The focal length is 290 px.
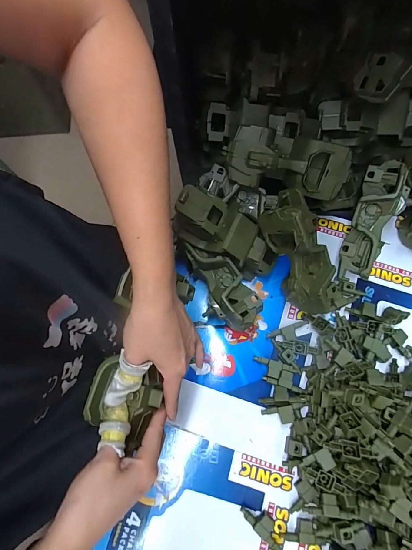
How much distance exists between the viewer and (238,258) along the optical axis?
43.3 cm

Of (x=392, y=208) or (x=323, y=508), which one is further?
(x=392, y=208)

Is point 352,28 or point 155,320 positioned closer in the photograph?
point 155,320

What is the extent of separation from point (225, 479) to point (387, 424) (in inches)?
9.38

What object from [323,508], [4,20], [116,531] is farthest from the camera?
[116,531]

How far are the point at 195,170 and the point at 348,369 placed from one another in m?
0.421

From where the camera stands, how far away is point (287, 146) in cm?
44.2

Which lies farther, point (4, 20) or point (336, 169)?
point (336, 169)

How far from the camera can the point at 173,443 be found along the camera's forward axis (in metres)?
0.431

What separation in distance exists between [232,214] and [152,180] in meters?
0.223

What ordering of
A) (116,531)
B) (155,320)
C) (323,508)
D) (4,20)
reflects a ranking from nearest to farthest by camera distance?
(4,20) < (155,320) < (323,508) < (116,531)

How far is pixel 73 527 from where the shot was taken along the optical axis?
0.214m

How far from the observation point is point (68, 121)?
1469 millimetres

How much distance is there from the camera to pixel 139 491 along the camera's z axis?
0.243 meters

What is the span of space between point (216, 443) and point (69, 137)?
164.5 centimetres

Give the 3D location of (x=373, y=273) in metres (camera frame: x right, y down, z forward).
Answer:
(0.288, -0.003, 0.490)

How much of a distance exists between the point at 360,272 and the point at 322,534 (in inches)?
14.01

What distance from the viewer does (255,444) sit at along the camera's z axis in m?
0.414

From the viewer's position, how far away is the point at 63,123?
1.483 meters

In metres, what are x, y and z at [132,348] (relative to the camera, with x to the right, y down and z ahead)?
(-0.063, 0.064, 0.254)

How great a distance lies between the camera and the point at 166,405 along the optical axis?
29.3cm

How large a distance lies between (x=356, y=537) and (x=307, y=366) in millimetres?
223

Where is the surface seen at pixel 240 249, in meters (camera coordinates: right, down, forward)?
(0.053, -0.037, 0.436)
